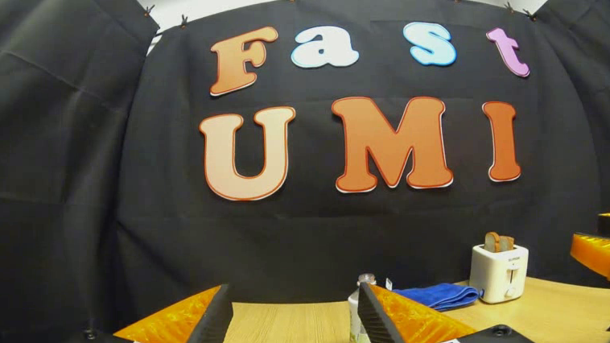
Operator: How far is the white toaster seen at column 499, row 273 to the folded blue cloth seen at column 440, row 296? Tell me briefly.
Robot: Estimated: 18.3 cm.
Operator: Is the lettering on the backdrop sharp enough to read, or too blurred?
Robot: Sharp enough to read
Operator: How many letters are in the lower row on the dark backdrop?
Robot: There are three letters in the lower row.
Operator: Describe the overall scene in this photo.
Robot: A black sheet hangs behind a light wooden table, decorated with colourful cut-out letters spelling "Fast UMI". On the table are a white toaster, a blue cloth and a bottle. The gripper's orange and black fingers reach in from the bottom edge.
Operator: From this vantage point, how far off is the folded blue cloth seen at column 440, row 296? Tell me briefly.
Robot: Estimated at 56.3 cm.
